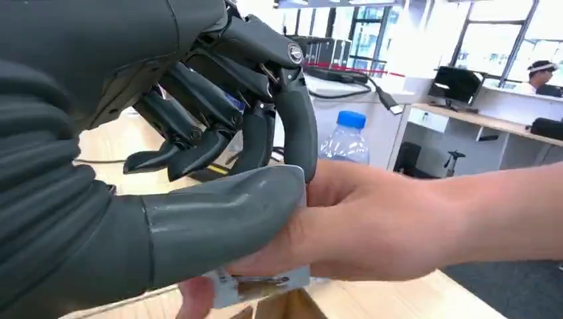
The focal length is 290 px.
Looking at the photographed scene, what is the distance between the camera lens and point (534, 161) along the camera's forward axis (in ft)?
6.917

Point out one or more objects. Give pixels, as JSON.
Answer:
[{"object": "card", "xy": [255, 288]}]

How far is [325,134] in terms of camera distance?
0.353m

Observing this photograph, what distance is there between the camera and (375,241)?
11.4 centimetres
